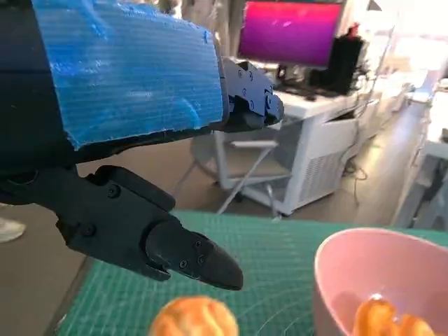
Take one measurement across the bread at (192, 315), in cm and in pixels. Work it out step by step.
Physical size ≈ 6.8 cm
Edge pixels: (157, 315), (233, 315)
Size in pixels = 233 - 157 = 76 px
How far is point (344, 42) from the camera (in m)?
1.373
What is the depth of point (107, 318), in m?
0.261
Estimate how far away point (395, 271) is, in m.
0.291
